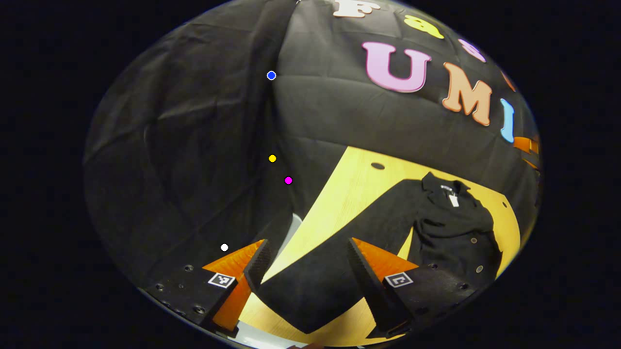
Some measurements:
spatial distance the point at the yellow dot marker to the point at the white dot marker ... 52.0 centimeters
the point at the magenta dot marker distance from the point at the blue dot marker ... 67.4 centimeters
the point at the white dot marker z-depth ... 45.3 centimeters
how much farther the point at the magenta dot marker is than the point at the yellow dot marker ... 15.8 centimeters
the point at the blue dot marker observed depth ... 57.8 centimeters
